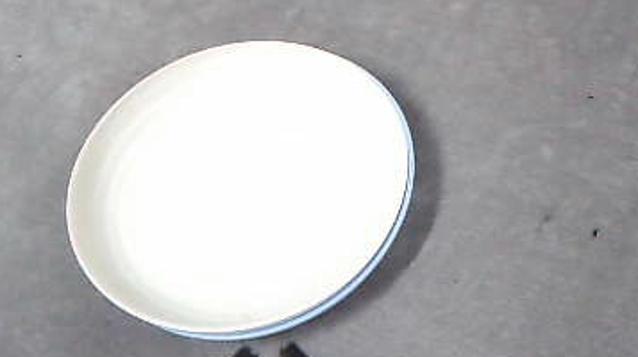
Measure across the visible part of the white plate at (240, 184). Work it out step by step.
Real size ~ 21.1 cm
Edge pixels: (68, 190), (411, 190)
Apparent size = 411 - 68 = 343 px
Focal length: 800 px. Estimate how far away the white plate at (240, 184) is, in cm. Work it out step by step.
Depth = focal length * real size / apparent size = 800 * 21.1 / 343 = 49.2 cm
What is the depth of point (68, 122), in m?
0.568
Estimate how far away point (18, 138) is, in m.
0.573
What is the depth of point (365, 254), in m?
0.432
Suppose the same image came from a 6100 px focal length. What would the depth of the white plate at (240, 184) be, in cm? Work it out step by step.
Depth = focal length * real size / apparent size = 6100 * 21.1 / 343 = 375.2 cm
